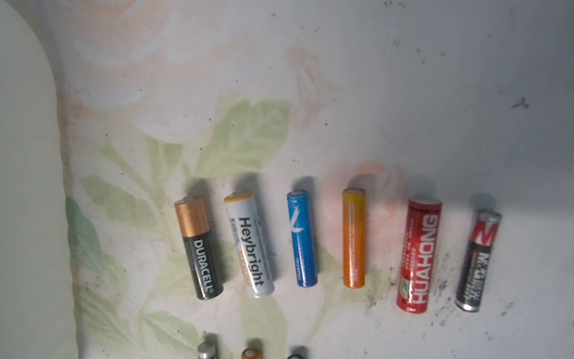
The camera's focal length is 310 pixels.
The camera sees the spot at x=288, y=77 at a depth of 5.5 in.
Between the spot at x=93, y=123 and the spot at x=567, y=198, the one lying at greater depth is the spot at x=93, y=123.
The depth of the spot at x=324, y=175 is 5.7 in.
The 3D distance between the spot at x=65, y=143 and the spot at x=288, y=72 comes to 4.9 in.
